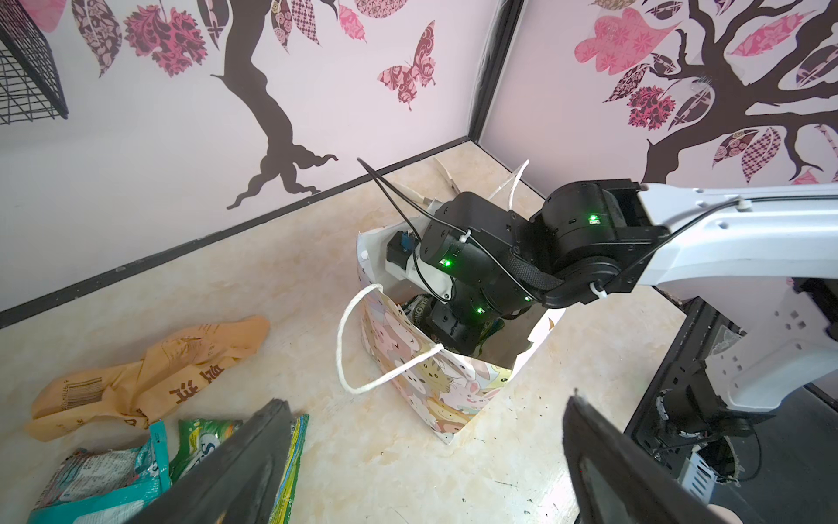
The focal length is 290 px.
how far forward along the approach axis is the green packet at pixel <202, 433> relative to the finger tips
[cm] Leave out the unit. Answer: 18.4
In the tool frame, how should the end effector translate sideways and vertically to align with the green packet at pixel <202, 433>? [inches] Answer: 11.3 left, 11.2 down
